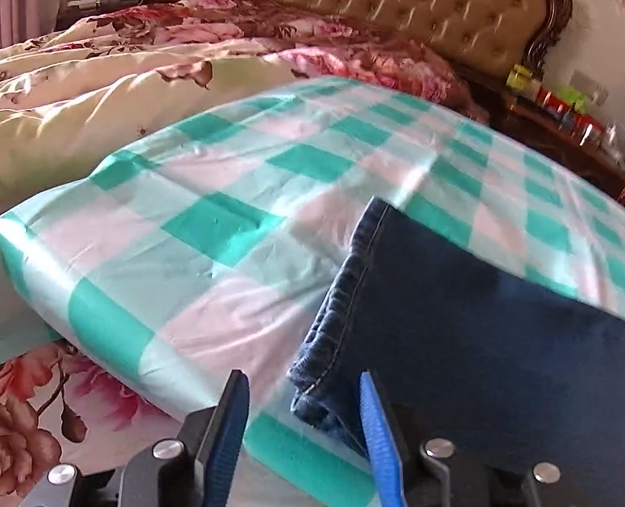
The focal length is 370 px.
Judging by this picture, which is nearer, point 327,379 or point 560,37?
point 327,379

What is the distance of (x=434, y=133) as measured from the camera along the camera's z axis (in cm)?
45.0

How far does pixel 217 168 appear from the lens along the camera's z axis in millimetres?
270

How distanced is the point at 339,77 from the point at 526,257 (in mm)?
456

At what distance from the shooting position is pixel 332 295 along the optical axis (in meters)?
0.16

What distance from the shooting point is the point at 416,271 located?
197 millimetres

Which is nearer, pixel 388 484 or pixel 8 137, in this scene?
pixel 388 484

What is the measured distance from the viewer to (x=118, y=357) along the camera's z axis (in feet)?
0.50

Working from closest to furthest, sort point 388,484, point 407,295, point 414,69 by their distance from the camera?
point 388,484 < point 407,295 < point 414,69

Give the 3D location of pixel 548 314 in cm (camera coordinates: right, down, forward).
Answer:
(16.1, 3.8, 21.0)

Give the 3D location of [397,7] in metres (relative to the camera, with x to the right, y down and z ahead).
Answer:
(0.341, -1.004, 1.214)

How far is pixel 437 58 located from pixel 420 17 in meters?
0.28

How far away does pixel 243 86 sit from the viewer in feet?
1.66

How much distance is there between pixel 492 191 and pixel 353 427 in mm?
321

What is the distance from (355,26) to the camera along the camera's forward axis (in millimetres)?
1105

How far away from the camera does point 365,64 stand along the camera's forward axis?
0.79 meters

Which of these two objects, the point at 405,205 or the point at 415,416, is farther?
the point at 405,205

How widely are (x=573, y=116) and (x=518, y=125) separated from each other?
31.1cm

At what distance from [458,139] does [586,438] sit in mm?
412

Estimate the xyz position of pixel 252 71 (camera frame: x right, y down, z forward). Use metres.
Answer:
(-0.094, -0.294, 0.534)

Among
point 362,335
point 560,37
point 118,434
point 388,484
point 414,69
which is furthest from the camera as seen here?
point 560,37

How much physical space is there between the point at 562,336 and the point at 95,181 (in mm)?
341

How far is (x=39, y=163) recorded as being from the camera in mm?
311
